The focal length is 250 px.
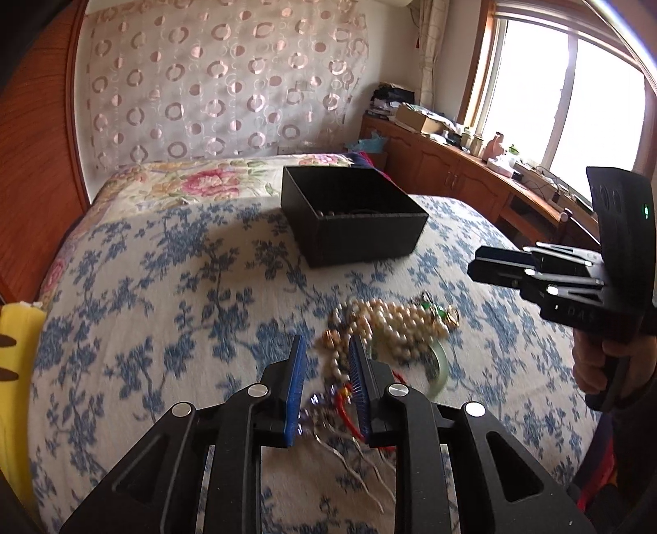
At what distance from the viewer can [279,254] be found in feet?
0.820

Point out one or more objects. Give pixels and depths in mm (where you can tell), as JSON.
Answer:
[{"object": "pearl necklace", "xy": [393, 318]}, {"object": "floral quilt", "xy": [205, 180], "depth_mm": 978}, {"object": "pale green bangle", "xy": [442, 364]}, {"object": "wooden dresser", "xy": [472, 180], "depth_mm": 1219}, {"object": "black box", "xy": [352, 217], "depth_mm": 210}]

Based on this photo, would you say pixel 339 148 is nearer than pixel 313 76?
No

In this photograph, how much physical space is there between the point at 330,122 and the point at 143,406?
223.9 centimetres

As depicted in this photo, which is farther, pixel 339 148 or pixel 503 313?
pixel 339 148

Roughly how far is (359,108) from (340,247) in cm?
222.2

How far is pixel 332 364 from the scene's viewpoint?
170 mm

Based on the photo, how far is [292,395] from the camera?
0.251 ft

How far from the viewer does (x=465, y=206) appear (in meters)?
0.448

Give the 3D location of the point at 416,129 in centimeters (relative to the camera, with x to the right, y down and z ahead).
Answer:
(63.1, -107.8, 150.1)

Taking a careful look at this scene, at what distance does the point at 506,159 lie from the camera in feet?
3.783

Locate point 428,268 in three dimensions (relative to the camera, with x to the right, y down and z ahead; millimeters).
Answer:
(115, -13, 273)

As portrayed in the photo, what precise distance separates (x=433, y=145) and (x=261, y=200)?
60.61 inches

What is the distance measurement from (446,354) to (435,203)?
0.322 m

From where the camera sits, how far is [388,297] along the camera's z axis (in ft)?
0.751

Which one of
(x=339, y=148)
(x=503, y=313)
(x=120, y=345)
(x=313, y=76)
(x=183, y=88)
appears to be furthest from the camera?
(x=339, y=148)

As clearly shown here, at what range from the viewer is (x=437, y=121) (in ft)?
4.656

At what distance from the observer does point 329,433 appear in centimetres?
13.6
